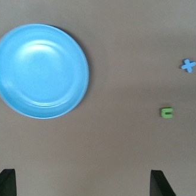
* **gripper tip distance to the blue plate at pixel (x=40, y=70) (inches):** 14.3
